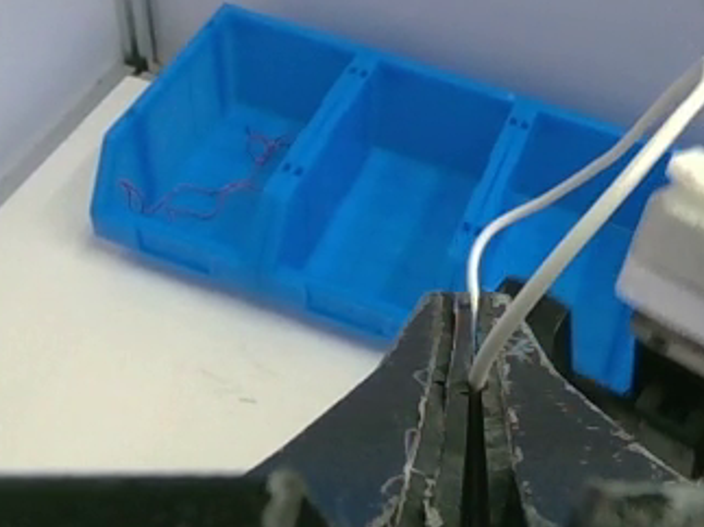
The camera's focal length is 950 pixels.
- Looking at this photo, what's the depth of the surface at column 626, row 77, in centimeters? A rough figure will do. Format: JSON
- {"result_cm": 81}
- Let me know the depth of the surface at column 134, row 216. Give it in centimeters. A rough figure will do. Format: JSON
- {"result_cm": 80}
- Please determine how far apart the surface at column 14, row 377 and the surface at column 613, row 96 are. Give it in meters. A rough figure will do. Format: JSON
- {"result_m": 0.56}
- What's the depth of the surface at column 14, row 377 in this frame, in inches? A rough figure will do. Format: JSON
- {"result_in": 30}
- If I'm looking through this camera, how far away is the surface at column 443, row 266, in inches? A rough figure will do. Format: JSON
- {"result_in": 33}
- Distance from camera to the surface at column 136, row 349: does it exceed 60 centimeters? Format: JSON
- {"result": true}
